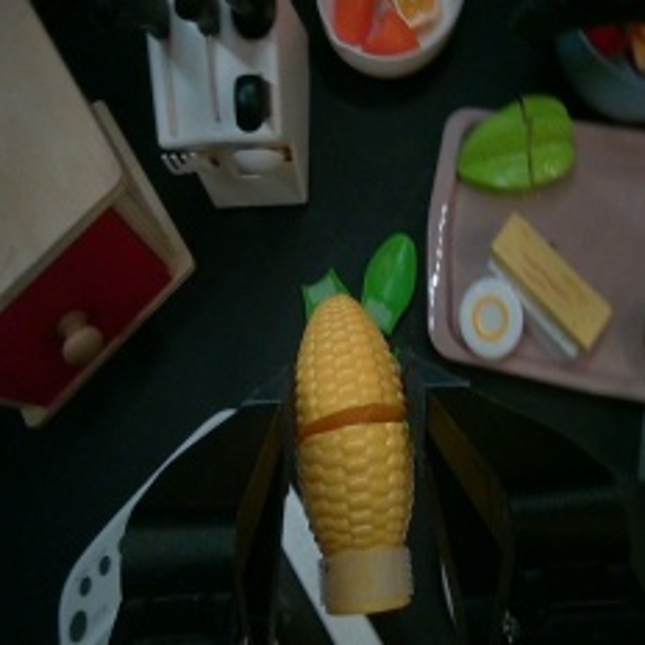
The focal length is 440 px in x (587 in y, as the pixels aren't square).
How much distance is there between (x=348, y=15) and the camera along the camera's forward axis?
1.082 feet

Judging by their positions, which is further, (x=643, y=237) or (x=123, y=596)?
(x=643, y=237)

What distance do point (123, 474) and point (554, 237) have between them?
1.074ft

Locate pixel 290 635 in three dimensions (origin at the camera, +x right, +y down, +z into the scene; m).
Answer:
(-0.017, 0.128, 0.239)

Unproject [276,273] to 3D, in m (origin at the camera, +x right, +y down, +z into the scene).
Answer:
(-0.034, -0.027, 0.322)

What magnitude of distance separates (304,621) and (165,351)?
17.0 cm

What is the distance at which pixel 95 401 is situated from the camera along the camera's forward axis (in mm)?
318

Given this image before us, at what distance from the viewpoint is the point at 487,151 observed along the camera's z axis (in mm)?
290

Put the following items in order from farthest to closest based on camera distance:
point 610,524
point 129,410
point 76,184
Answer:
point 129,410 > point 76,184 > point 610,524

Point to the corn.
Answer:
(351, 443)

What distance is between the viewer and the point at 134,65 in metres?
0.38

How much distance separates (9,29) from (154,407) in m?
0.19

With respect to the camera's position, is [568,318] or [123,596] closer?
[123,596]

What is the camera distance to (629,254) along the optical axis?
296 millimetres

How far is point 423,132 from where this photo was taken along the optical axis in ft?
1.09

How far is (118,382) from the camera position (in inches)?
12.57

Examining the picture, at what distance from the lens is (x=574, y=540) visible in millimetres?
70

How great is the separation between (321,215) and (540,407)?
0.600 ft
